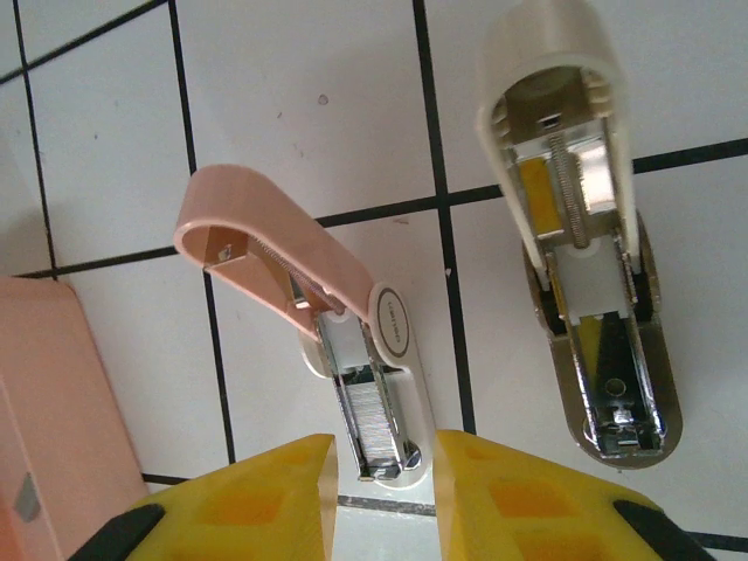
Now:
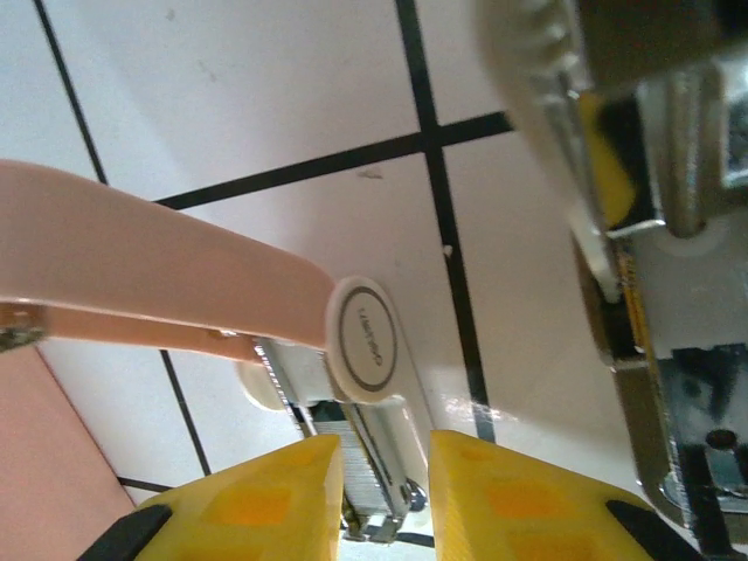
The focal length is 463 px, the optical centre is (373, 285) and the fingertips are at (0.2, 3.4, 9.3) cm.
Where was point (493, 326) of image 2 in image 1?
[475, 324]
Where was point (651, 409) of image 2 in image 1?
[573, 371]
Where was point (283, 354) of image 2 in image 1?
[332, 331]
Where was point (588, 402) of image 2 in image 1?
[536, 379]
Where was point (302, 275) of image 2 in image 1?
[358, 270]
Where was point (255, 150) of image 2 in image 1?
[326, 201]
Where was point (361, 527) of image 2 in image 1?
[370, 475]
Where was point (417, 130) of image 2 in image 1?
[434, 194]
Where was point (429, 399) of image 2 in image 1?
[427, 381]
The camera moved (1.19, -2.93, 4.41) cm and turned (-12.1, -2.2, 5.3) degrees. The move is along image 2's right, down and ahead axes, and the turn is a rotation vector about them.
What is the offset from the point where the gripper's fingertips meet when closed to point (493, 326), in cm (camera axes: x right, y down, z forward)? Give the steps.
In image 1: (475, 324)
Lens distortion: small
Without the rotation = (475, 324) rotated by (12.1, 2.2, -5.3) degrees = (493, 215)
Parallax in y = 215 - 326 = -111 px
Pixels from centre = 215 - 285 = -70 px
Depth = (focal length * move down - pixels from centre * move ahead) / parallax = (463 * (-2.93) - (-70) * 4.41) / (-111) = (-1356.59 - (-308.7)) / (-111) = -1047.89 / (-111) = 9.4 cm
Right of the camera = (x - centre x) * depth / focal length = (493 - 373) * 9.4 / 463 = 2.4 cm
Down from the camera = (y - centre y) * depth / focal length = (326 - 285) * 9.4 / 463 = 0.8 cm
From the fingertips = (right, down, depth) - fingertips = (2.4, 0.8, 9.4) - (0.2, 3.4, 9.3) = (2.2, -2.6, 0.1) cm
Between the fingers? no
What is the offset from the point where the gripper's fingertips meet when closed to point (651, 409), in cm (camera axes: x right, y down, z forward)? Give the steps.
In image 1: (573, 371)
Lens distortion: small
Without the rotation = (573, 371) rotated by (12.1, 2.2, -5.3) degrees = (594, 253)
Parallax in y = 253 - 409 = -156 px
Pixels from centre = 253 - 285 = -32 px
Depth = (focal length * move down - pixels from centre * move ahead) / parallax = (463 * (-2.93) - (-32) * 4.41) / (-156) = (-1356.59 - (-141.12)) / (-156) = -1215.47 / (-156) = 7.8 cm
Right of the camera = (x - centre x) * depth / focal length = (651 - 373) * 7.8 / 463 = 4.7 cm
Down from the camera = (y - centre y) * depth / focal length = (409 - 285) * 7.8 / 463 = 2.1 cm
From the fingertips = (right, down, depth) - fingertips = (4.7, 2.1, 7.8) - (0.2, 3.4, 9.3) = (4.5, -1.3, -1.5) cm
Between the fingers? maybe
